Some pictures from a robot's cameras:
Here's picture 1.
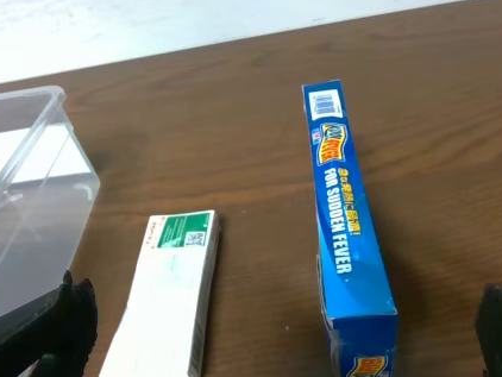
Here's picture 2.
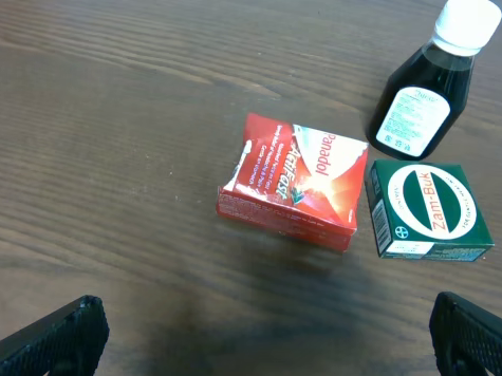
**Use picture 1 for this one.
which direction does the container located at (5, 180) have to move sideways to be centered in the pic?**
right

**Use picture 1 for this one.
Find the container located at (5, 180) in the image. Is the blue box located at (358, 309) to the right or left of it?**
right

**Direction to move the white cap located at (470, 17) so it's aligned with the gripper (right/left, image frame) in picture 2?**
left

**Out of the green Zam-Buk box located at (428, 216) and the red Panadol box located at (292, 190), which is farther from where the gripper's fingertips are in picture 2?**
the green Zam-Buk box

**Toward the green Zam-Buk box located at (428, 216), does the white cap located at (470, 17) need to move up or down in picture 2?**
down

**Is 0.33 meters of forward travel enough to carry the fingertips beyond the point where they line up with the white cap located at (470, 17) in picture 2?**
yes

